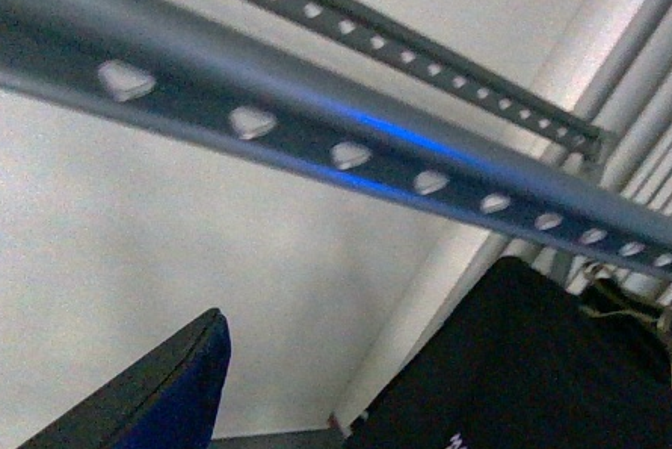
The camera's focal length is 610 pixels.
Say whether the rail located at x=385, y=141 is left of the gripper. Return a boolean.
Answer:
true
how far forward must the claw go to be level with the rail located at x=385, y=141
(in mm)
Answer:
183 millimetres
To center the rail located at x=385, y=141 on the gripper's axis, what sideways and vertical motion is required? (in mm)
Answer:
left 21 millimetres; down 37 millimetres
